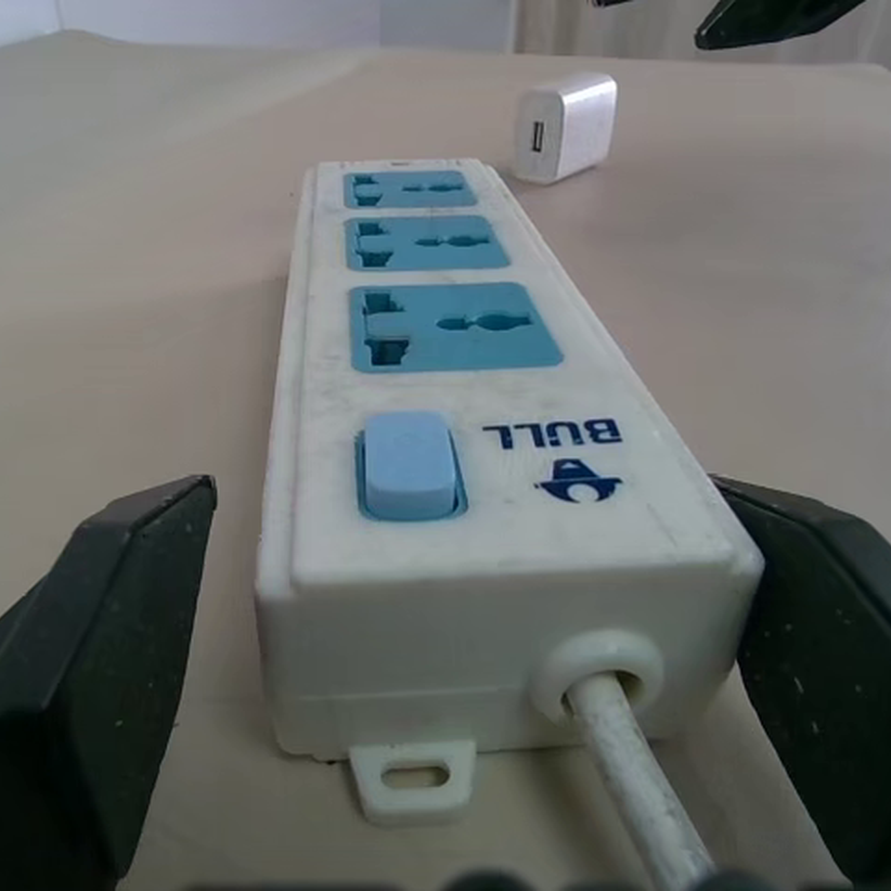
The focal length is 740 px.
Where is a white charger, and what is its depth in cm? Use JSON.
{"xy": [565, 129], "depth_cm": 27.9}
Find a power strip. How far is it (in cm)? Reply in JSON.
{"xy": [485, 541], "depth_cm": 7.9}
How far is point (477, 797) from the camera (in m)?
0.092
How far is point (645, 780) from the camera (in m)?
0.074
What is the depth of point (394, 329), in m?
0.121
